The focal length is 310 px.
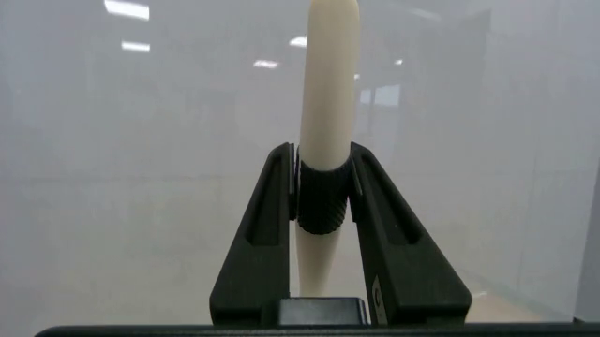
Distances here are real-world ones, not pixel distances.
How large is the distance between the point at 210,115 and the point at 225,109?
0.020 metres

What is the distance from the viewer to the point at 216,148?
1.325 ft

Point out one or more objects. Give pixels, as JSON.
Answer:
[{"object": "handle", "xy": [331, 84]}]

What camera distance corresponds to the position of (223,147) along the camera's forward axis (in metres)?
0.406

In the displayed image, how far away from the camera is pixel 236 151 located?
1.352 ft

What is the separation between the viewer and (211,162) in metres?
0.404

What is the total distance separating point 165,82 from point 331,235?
1.101ft

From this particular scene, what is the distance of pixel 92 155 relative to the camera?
0.358 m

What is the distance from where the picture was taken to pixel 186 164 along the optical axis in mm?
395

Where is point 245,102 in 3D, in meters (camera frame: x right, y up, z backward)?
(-0.073, 0.094, -0.405)

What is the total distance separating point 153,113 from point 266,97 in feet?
0.465

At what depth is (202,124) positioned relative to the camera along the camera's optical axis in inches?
15.51

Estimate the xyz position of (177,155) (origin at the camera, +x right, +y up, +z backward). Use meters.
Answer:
(-0.156, 0.023, -0.390)

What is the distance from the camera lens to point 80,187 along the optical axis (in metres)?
0.358
